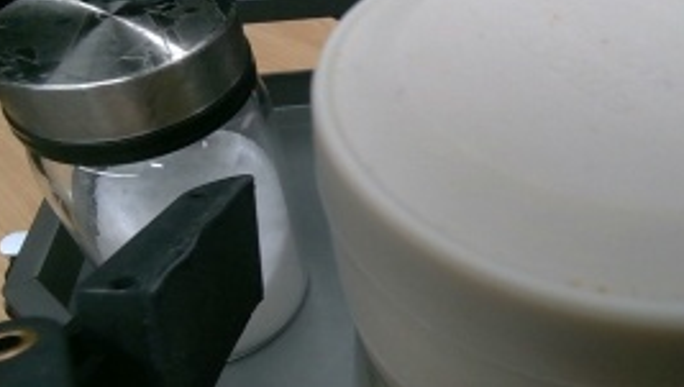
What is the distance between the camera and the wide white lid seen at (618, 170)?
2 in
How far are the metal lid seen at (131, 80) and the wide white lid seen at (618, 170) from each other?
4 in
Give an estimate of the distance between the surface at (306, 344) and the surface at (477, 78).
6 in
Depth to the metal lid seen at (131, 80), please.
5 in
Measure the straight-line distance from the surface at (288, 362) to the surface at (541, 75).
6 in
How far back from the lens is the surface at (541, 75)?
2 in
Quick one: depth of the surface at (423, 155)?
2 in
